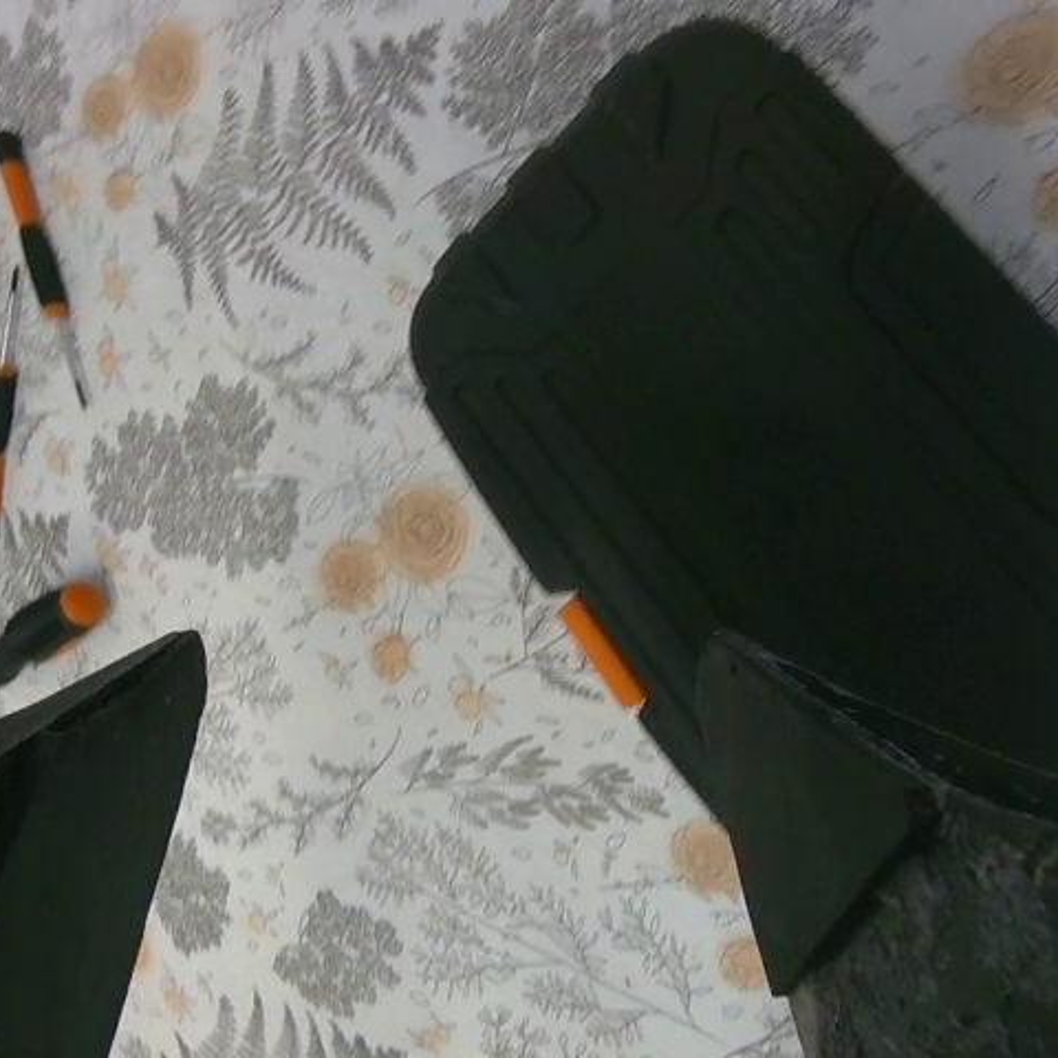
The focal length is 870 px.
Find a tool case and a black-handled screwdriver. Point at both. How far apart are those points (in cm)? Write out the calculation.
Tool case: at (746, 397), depth ≈ 22.1 cm
Black-handled screwdriver: at (45, 627), depth ≈ 40.7 cm
Gap in the image plane ≈ 28.0 cm
Depth gap = 40.7 - 22.1 = 18.6 cm
Straight-line distance = √(gap in the image plane² + depth gap²) = √(28.0² + 18.6²) = 33.6 cm
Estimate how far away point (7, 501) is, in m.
0.456
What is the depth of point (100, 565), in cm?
42.9
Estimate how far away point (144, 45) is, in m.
0.384
